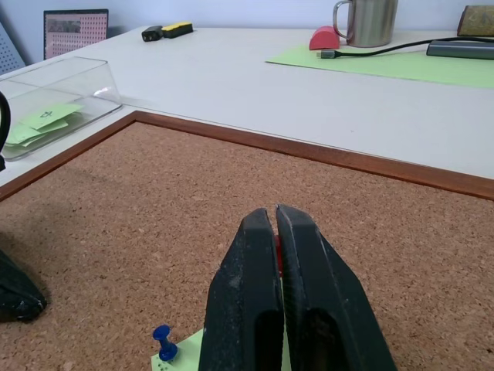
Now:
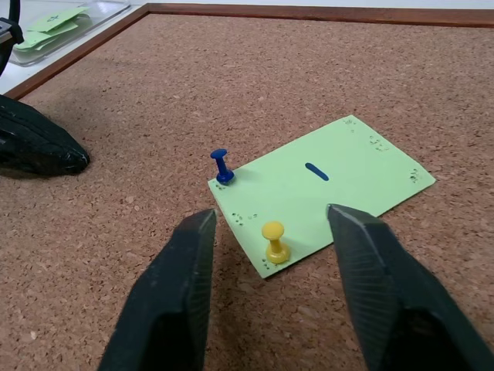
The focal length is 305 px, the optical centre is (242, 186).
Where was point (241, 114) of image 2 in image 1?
[199, 263]
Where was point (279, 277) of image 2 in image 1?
out of view
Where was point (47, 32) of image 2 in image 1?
[37, 129]
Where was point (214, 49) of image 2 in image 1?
[187, 175]
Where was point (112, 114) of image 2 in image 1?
[75, 242]
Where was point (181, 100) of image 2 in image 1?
[144, 235]
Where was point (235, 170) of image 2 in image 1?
[180, 343]
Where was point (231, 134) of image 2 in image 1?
[185, 288]
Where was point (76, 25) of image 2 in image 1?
[67, 124]
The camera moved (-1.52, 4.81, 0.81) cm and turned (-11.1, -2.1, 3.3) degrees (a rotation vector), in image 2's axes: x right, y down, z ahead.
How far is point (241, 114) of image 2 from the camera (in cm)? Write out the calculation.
In image 1: (199, 263)
Lens distortion: small
With the camera's turn undone = (199, 263) rotated by (11.1, 2.1, -3.3) degrees = (214, 204)
Shift in y = 204 - 114 = 90 px
Pixels from centre = 204 - 186 = 18 px
Depth = (focal length * move down - pixels from centre * move ahead) / shift = (305 * 4.81 - 18 * 0.81) / 90 = (1467.05 - 14.58) / 90 = 1452.47 / 90 = 16.1 cm
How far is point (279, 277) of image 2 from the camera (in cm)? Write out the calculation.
In image 1: out of view, so can't triangulate
Depth: about 9.9 cm
